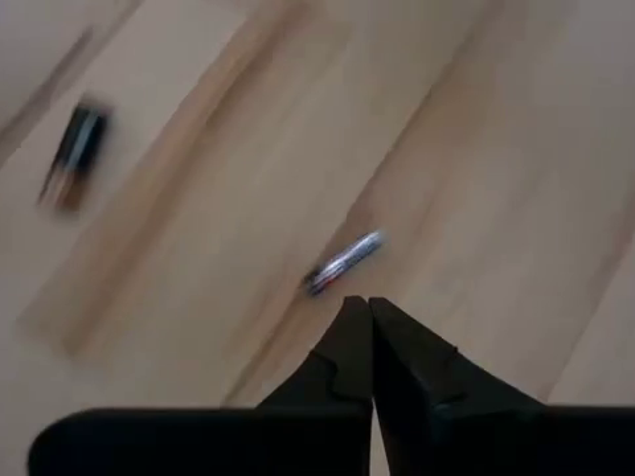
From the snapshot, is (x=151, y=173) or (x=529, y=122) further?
(x=529, y=122)

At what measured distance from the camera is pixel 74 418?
35 millimetres

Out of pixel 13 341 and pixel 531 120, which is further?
pixel 531 120

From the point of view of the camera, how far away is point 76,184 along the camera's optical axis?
0.600 feet

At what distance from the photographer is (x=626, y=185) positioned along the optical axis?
229 millimetres

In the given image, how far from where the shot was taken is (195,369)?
192mm

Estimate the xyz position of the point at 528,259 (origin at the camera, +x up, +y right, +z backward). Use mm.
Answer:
(-11, 109, -218)

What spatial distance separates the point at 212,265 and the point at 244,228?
22 mm

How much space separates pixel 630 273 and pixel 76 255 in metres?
0.278

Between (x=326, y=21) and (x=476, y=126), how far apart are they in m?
0.093

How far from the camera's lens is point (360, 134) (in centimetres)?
21.0

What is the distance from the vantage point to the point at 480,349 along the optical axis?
0.694 ft

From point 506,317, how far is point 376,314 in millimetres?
149

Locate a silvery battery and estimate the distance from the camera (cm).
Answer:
[345,262], 20.5 cm

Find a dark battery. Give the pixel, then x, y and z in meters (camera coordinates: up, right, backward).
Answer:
[73,156], at (0.034, -0.101, -0.179)

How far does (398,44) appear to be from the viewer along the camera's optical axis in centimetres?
21.6

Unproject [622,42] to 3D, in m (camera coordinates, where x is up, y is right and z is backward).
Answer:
(0.110, 0.171, -0.235)

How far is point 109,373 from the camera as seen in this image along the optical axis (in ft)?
0.614

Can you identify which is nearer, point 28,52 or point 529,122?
point 28,52
